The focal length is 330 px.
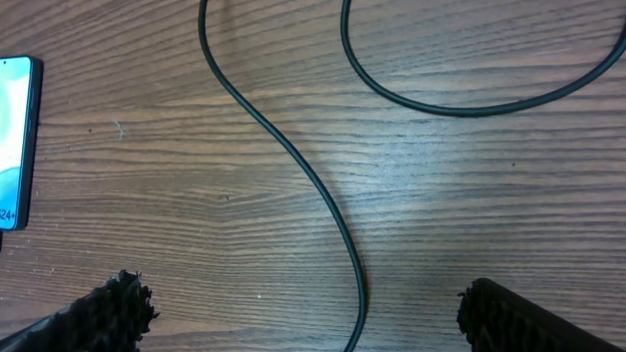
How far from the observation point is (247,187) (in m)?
0.23

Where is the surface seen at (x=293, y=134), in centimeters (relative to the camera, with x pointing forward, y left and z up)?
(21.9, 1.3, 2.8)

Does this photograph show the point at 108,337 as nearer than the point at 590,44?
Yes

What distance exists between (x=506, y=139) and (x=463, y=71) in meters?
0.05

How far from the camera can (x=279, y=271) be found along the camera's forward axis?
0.707 ft

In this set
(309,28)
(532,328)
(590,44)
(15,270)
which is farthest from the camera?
(15,270)

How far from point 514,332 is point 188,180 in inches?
8.63

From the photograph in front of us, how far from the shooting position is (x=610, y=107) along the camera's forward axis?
0.17 metres

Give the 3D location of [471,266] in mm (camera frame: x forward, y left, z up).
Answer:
(182, -89, -51)

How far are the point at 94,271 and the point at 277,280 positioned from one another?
0.532 feet

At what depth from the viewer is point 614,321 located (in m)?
0.16

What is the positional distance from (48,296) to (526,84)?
390mm

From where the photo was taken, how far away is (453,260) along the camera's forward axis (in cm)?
18.5

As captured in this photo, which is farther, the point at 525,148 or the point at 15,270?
the point at 15,270

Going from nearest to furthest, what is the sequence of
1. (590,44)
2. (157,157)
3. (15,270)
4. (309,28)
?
(590,44) < (309,28) < (157,157) < (15,270)

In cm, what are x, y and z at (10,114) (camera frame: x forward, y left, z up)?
(29.2, 27.5, 5.6)

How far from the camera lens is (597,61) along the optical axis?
0.17 meters

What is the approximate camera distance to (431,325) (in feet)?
0.61

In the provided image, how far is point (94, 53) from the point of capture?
0.913 ft

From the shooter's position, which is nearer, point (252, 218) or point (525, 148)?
point (525, 148)

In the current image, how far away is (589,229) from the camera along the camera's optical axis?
0.549ft

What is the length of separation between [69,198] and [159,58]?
143 mm

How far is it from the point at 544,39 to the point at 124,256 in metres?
0.32
